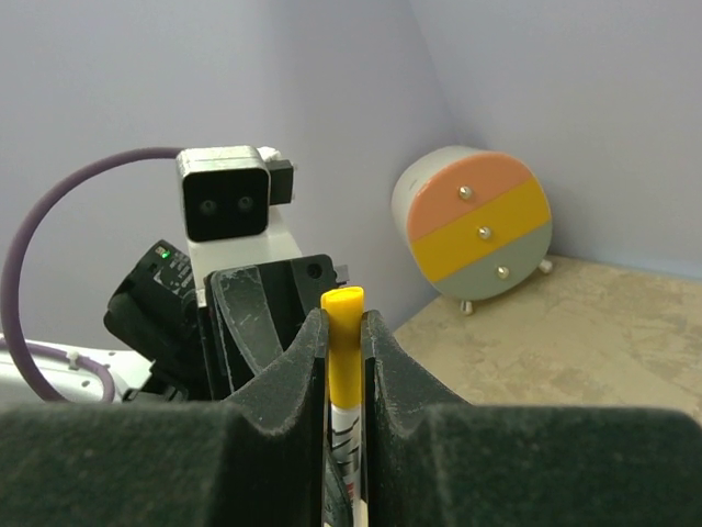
is point <539, 460> more distant from the lens than point <689, 306>
Reply YES or NO. Answer: NO.
Taking point <700, 112> as the reference, how far behind it is point <464, 69> in depth (millimetres)? Reply in plain English. Answer: Point <464, 69> is 272mm farther back.
Tell me the distance between point <485, 188> and point <689, 306>. Measure in millimetres. Reply in plain English. Answer: Around 320mm, point to point.
I want the one farther from the camera, point <414, 186> or point <519, 388>. Reply in plain English. Answer: That's point <414, 186>.
